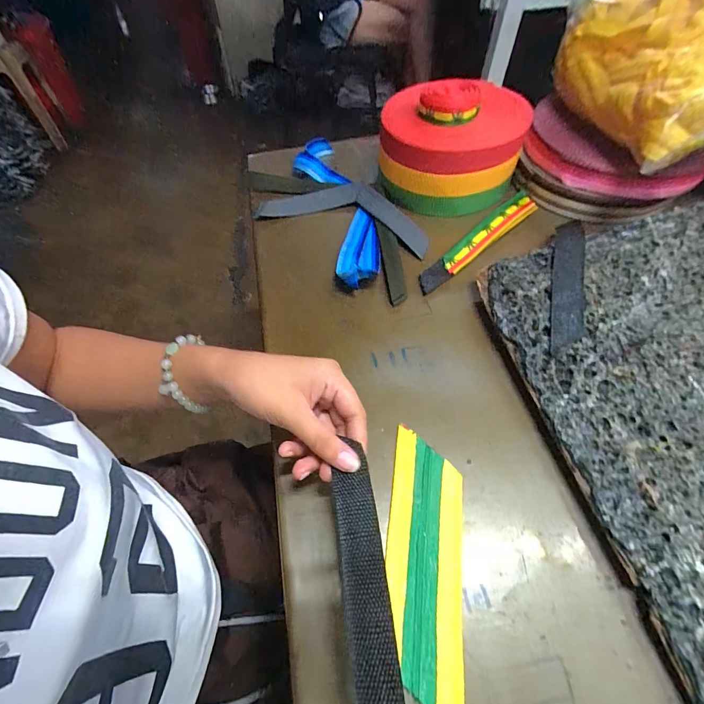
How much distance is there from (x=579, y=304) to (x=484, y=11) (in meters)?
1.237

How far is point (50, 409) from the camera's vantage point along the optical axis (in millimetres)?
197

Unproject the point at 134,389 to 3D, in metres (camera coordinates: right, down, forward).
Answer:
(-0.190, 0.034, 0.299)

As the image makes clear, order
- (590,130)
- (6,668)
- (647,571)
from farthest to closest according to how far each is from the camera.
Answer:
(590,130), (647,571), (6,668)

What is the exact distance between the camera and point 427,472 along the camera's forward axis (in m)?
0.287

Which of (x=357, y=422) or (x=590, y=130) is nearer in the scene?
(x=357, y=422)

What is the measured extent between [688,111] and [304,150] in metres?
0.429

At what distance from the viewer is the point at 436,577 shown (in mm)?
244

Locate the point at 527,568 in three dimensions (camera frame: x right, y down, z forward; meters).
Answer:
(0.122, 0.154, 0.249)

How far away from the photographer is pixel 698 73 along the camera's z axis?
0.357m

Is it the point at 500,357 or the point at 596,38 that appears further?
the point at 596,38

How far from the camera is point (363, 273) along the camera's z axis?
0.398 m

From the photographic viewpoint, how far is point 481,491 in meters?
0.283

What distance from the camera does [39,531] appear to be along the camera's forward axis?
16.5 centimetres

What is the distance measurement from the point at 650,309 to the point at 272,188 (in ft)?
1.553

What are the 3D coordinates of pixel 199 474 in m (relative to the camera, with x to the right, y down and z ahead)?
(-0.185, 0.149, 0.411)

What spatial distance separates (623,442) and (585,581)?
0.105 meters

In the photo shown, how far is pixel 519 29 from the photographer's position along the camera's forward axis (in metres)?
1.153

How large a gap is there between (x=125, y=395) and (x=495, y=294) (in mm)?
359

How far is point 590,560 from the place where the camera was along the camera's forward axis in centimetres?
25.1

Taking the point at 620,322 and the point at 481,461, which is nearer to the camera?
the point at 481,461

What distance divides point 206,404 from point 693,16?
57.3cm

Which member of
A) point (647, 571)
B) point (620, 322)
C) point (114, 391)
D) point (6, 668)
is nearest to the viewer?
point (6, 668)
